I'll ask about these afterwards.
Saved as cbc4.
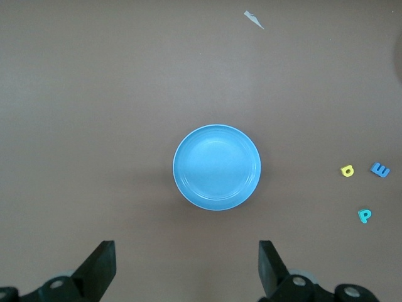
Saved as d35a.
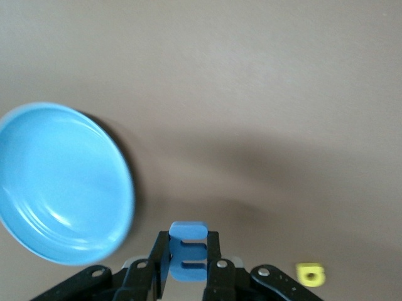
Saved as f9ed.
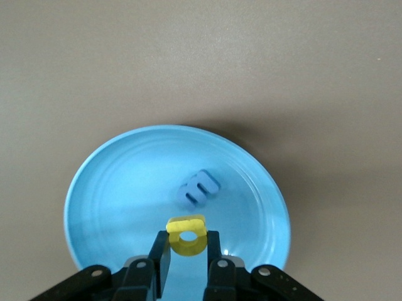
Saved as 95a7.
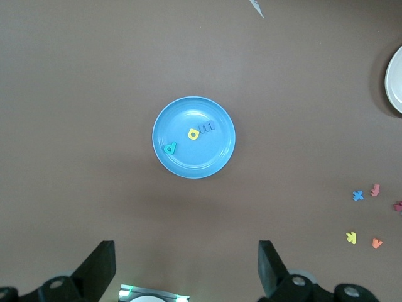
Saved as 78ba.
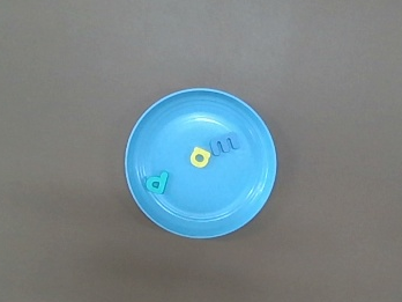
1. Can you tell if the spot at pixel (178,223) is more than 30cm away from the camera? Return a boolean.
True
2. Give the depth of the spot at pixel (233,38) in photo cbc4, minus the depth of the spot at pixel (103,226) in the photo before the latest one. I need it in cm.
-10.7cm.
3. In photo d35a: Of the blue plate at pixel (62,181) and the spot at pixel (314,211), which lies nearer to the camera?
The spot at pixel (314,211).
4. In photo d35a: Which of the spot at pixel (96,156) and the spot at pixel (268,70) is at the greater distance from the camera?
The spot at pixel (96,156).
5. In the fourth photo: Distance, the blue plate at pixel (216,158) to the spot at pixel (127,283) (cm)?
About 43.3cm.
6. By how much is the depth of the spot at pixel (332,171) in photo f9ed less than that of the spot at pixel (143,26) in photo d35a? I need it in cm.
4.5cm.
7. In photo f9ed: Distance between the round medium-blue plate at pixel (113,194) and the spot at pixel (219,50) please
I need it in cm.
About 15.6cm.
